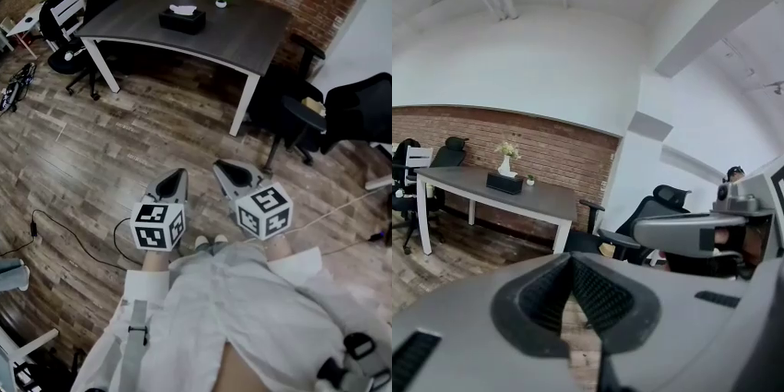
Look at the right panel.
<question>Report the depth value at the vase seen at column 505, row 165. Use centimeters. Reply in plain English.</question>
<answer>Relative to the camera, the vase seen at column 505, row 165 sits at a depth of 118.0 cm.</answer>
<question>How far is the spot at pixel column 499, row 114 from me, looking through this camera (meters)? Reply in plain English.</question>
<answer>The camera sees the spot at pixel column 499, row 114 at a depth of 1.225 m.</answer>
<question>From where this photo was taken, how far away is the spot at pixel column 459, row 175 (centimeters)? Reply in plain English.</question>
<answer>In camera coordinates, the spot at pixel column 459, row 175 has a depth of 76.9 cm.</answer>
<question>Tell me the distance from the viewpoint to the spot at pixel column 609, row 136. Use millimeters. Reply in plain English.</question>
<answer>Looking through the camera, the spot at pixel column 609, row 136 is about 1450 mm away.</answer>
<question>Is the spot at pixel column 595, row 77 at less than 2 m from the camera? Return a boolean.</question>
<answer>true</answer>
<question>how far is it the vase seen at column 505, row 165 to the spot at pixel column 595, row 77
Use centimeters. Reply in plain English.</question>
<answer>In the real scene, the vase seen at column 505, row 165 and the spot at pixel column 595, row 77 are separated by 129.4 cm, point to point.</answer>
